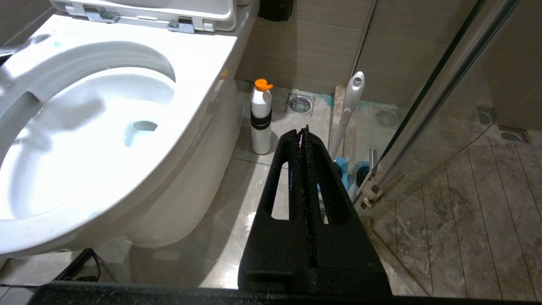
Relative to the camera, the white bottle at (261,123) sits at a depth of 28.2 inches.
Between point (35,87) and point (407,222), the one more in the foreground is point (35,87).
Point (220,244) lies at roughly 27.4 inches from the camera.
From the camera's viewpoint, the closer of point (436,196) and point (381,162) is point (381,162).
The distance between the lens and point (204,106) is 18.0 inches.
